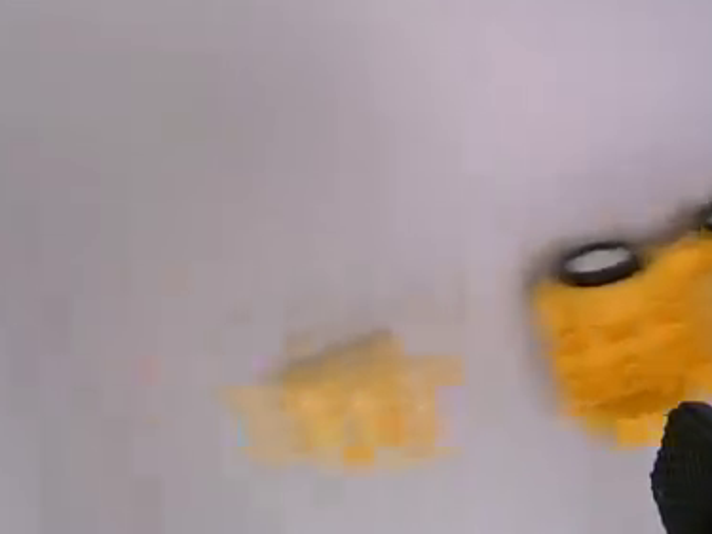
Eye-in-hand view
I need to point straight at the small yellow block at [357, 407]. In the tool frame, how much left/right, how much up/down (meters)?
0.018 m to the right and 0.098 m down
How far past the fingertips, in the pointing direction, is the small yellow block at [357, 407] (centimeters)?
11.2 cm
